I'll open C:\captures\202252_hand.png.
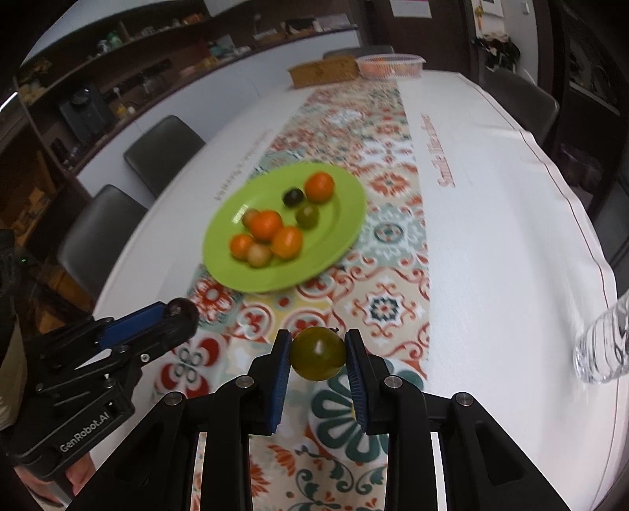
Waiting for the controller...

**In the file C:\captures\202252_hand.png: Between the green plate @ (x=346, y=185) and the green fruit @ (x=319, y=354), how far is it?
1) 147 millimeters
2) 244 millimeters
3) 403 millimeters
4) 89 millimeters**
2)

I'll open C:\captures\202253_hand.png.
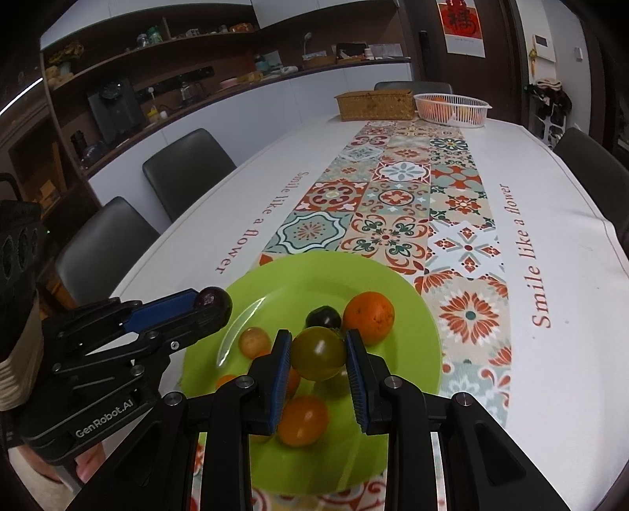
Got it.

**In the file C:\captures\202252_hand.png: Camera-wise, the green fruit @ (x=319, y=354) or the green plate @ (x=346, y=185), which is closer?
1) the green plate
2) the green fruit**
2)

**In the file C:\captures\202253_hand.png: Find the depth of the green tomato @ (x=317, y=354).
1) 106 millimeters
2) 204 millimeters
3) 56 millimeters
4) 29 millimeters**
1)

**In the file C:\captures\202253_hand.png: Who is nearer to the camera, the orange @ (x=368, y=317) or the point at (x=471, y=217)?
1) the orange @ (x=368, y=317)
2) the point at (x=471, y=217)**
1)

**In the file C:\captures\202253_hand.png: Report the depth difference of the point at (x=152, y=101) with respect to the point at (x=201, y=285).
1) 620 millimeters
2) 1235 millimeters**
1)

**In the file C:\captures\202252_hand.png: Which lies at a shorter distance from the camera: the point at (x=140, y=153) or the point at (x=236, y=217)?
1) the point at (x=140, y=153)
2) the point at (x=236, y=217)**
2)

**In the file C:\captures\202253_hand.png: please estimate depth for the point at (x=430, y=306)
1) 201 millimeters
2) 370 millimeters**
1)

